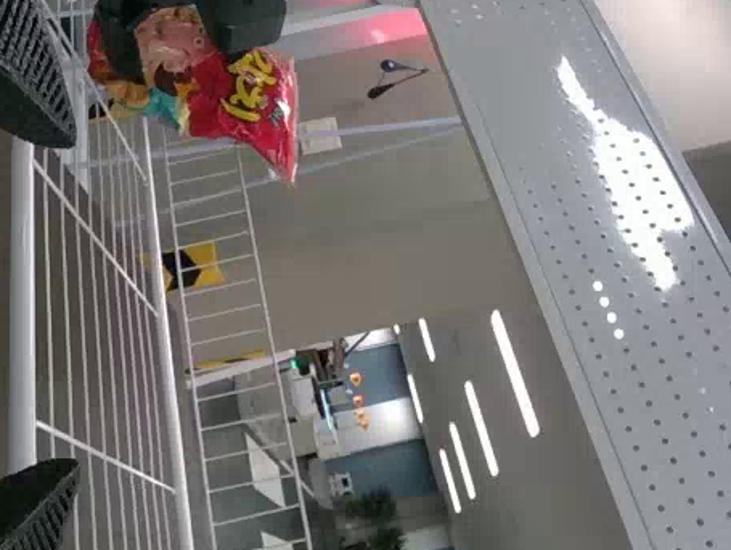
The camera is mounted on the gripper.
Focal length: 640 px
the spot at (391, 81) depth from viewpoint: 205 cm.
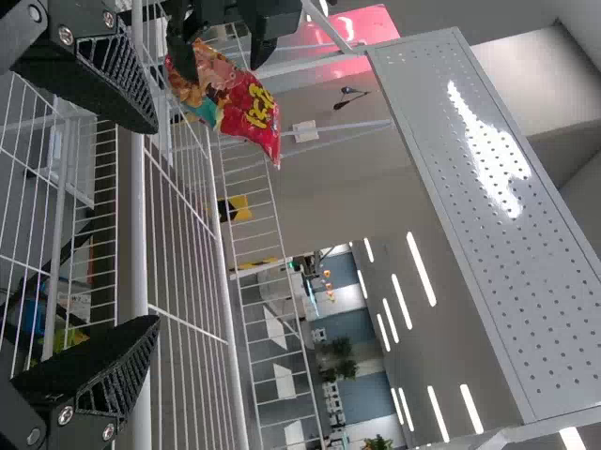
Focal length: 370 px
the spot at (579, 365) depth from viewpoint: 47 cm.
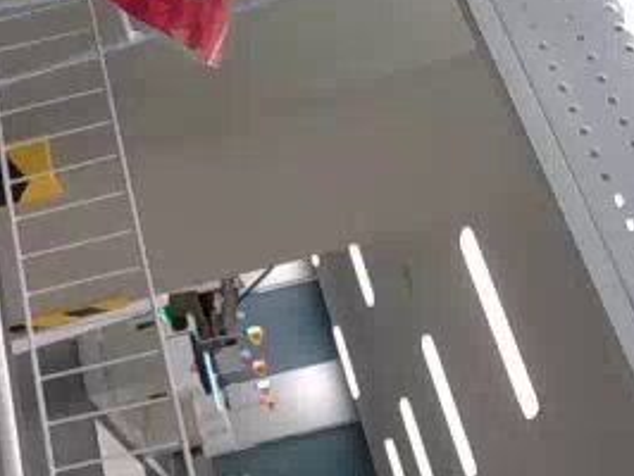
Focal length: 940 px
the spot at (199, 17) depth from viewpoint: 58 cm.
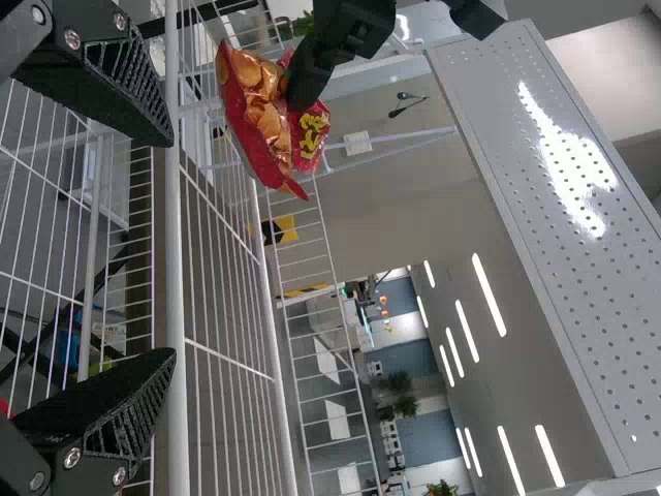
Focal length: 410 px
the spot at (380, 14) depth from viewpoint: 33 cm.
